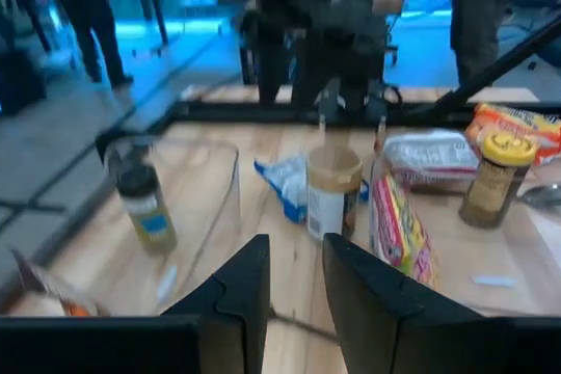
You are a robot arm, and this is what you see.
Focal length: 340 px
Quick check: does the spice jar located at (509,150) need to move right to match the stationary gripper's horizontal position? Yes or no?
no
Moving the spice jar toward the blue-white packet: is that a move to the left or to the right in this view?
left
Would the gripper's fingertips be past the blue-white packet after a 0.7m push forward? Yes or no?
yes
